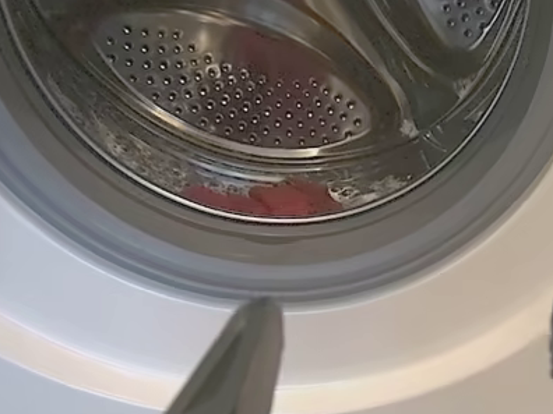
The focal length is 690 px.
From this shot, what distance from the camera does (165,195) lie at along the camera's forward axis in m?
0.412

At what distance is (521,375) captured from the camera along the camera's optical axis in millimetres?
435

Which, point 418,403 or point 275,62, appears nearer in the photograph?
point 275,62

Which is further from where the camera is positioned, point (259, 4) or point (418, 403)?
point (418, 403)

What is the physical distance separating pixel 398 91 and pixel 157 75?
0.399 ft

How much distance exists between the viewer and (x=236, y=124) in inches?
14.99

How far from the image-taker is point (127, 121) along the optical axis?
383 millimetres

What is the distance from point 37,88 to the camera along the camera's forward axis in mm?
372

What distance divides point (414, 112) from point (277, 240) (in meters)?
0.117

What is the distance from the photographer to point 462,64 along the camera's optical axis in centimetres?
35.0

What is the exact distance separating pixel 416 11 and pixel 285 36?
6.6 cm

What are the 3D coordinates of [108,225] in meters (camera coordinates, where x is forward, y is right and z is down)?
(0.410, -0.090, 0.011)

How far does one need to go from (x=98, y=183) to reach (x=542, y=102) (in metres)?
0.245

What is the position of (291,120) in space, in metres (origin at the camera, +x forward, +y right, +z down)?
(0.377, 0.009, -0.046)

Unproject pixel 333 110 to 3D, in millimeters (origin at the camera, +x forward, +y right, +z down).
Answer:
(371, 30, -51)

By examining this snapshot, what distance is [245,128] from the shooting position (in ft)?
1.254

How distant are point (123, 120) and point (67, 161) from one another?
3.8cm

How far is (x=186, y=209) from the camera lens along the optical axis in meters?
0.416

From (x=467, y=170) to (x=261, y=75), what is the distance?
0.406 ft

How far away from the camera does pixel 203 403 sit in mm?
92
